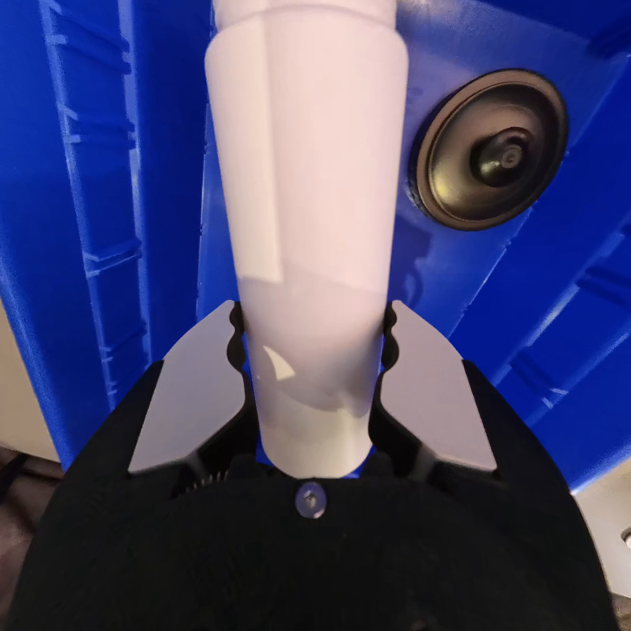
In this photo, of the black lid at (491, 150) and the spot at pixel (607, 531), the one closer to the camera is the black lid at (491, 150).
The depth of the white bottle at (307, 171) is 7.9 centimetres.
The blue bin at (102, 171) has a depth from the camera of 9.7 centimetres.
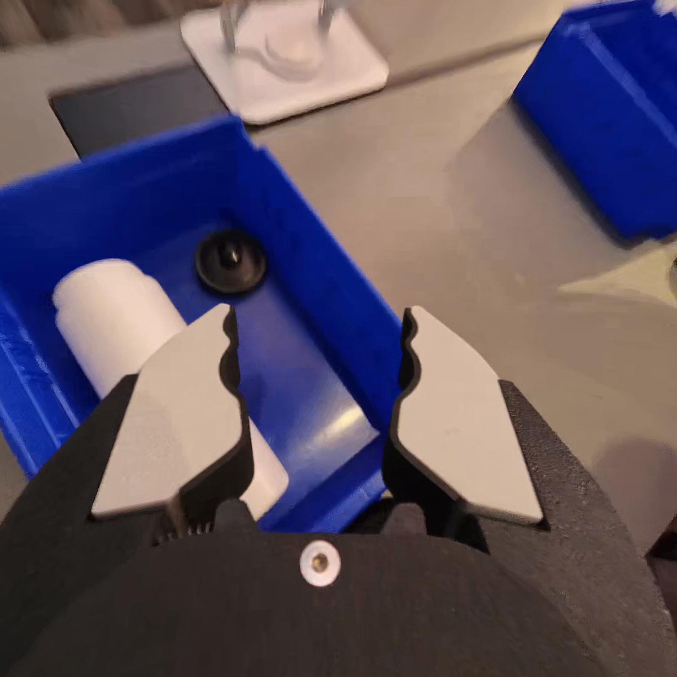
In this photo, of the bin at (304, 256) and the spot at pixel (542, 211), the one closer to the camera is the bin at (304, 256).
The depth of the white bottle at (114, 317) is 19.9 centimetres.
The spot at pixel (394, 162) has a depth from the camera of 40.3 centimetres.
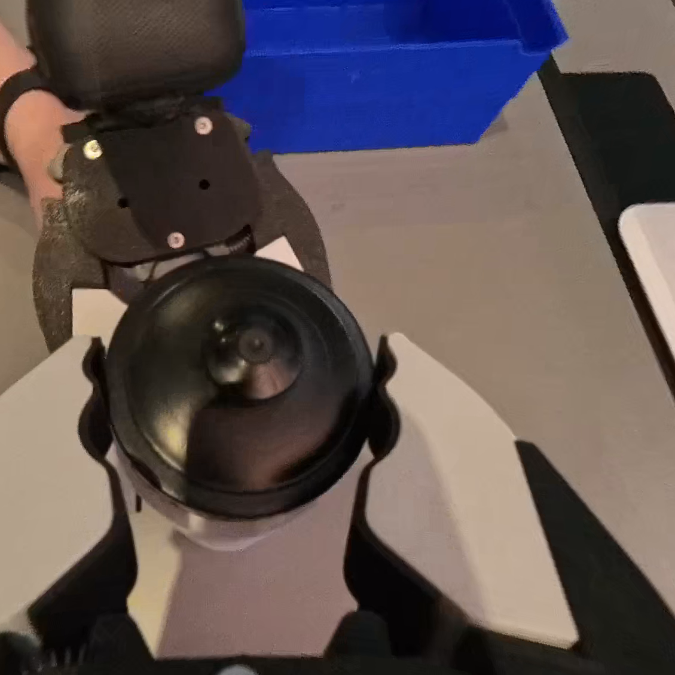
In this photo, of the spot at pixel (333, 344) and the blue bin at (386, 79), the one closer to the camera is the spot at pixel (333, 344).
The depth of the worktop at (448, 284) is 40.1 centimetres.
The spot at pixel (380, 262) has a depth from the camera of 39.7 centimetres.
